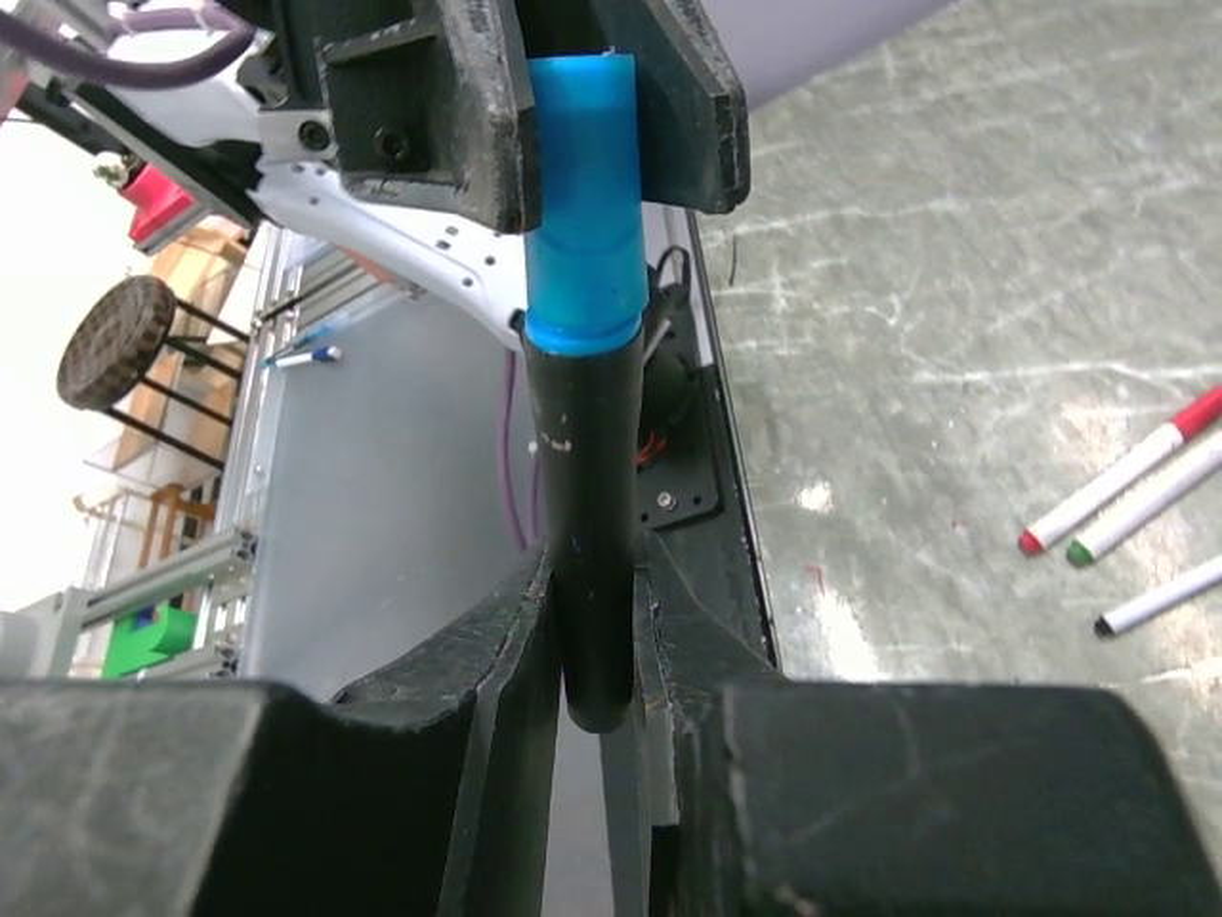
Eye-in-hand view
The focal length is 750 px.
**If the small blue pen cap at [587, 281] were turned to face toward the marker at [1062, 514], which way would it face in the image, left or right? Format: JSON**
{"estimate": "right"}

**Interpolating halfway from the marker at [1062, 514] toward the small blue pen cap at [587, 281], is the new point to the left or right of where you started? Format: JSON**
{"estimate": "left"}

**Suppose a depth sensor read the marker at [1062, 514] as exactly as far away as the small blue pen cap at [587, 281], and the reading for the small blue pen cap at [587, 281] was accurate. Was the reading for the marker at [1062, 514] too low or too high? Format: JSON**
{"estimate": "too low"}

**Trimming the image upward from its lower edge, which of the marker at [1062, 514] or the small blue pen cap at [587, 281] is the first to be trimmed off? Format: JSON**
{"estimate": "the marker"}

